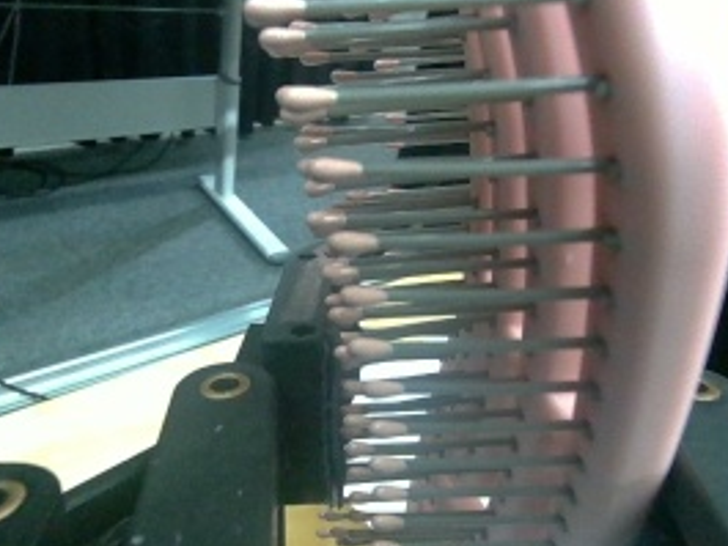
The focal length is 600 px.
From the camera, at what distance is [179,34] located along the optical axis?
1.735 metres

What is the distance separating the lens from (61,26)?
1532 mm

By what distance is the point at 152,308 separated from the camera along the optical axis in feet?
4.697

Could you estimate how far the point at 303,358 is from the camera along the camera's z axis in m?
0.080

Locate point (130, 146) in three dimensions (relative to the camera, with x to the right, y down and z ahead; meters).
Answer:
(-0.817, -0.443, 2.092)

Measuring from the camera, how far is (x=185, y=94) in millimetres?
1657

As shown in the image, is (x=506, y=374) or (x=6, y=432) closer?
(x=506, y=374)

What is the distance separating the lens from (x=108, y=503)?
0.064m

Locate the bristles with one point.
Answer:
(446, 234)

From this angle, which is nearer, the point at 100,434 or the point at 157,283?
the point at 100,434

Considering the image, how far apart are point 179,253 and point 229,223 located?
8.36 inches

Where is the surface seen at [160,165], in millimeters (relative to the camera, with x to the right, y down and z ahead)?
(-686, -363, 2020)

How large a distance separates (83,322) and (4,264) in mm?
303

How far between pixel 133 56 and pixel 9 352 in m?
0.900

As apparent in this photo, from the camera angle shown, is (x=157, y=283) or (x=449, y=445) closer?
(x=449, y=445)

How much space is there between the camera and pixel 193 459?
62 millimetres

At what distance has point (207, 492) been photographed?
0.188 feet
